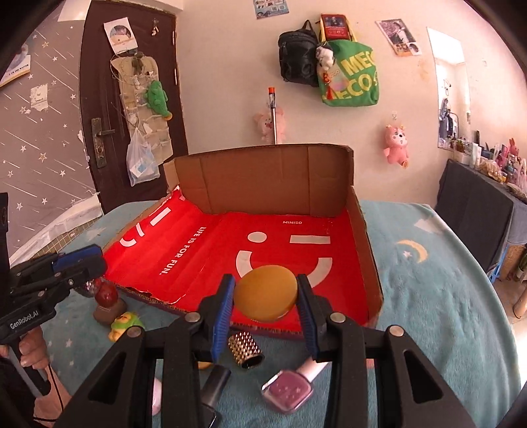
If depth is the z coordinate along the optical axis, pointing away from the lens, is the depth of the black bottle @ (216,381) higher than that of the green toy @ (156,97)?
[1] yes [2] no
2
If a camera held a short fixed distance away must tile images to capture a whole object, which of the yellow ball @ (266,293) or the green toy would need fewer tiles?
[1] the yellow ball [2] the green toy
1
If the camera were pointing due north, would the green toy be west or east of the yellow ball?
[1] east [2] west
2
Going by the picture, should the green toy be shifted left or right to make it less off-centre?
[1] right [2] left
1
If someone wrote a plus sign in front of their answer for the length of the green toy minus the length of the yellow ball, did they err?
[1] yes [2] no
2
